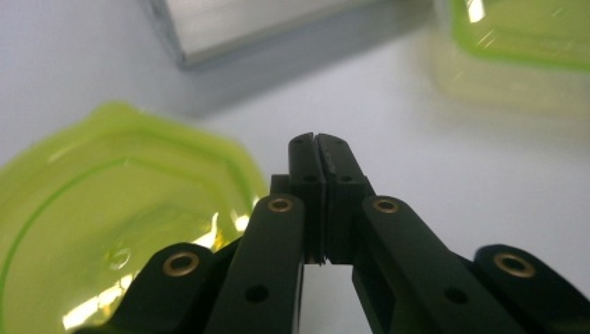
> Figure out whether the point at 337,80 or the green lid at pixel 105,230 is nearer the camera. Answer in a sentence.
The green lid at pixel 105,230 is nearer the lens.
> The point at 256,109 — depth? Answer in a sentence.
Its depth is about 197 mm.
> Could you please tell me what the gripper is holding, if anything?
Nothing; its jaws are closed and empty.
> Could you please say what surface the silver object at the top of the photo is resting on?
It is resting on a plain white or pale grey surface.
> What's the depth to the point at 95,89? Tell me briefly.
194 mm.
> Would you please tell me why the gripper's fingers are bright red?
The gripper's fingers are actually black, not bright red.
